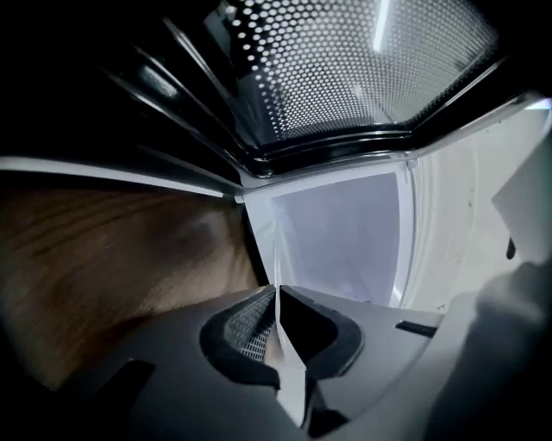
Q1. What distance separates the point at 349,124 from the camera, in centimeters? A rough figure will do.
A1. Maybe 7 cm.

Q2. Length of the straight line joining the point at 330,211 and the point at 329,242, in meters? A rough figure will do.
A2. I'd say 0.11 m.

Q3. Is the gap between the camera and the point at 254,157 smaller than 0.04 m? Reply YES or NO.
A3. NO

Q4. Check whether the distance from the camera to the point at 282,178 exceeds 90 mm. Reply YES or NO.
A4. YES

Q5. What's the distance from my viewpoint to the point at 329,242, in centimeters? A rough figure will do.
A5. Roughly 42 cm.

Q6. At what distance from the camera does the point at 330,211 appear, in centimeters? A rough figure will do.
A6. Maybe 40 cm.

